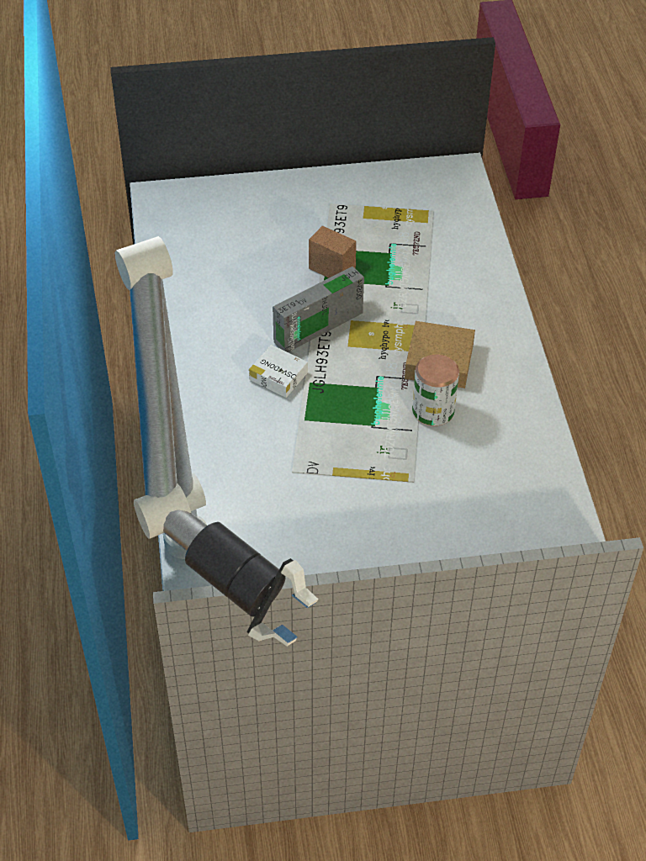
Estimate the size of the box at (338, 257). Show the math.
True span ≈ 9.8 cm
Opposite edges: (308, 244), (355, 265)
Apparent span = √((355 - 308)² + (265 - 244)²) = 51 px
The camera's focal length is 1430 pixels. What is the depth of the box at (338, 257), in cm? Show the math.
Depth = focal length × true span / apparent span = 1430 × 9.8 / 51 = 274.8 cm
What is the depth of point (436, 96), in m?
2.852
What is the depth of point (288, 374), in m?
2.519
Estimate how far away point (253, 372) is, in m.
2.527
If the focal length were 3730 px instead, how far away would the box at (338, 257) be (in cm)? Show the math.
Depth = focal length × true span / apparent span = 3730 × 9.8 / 51 = 716.7 cm
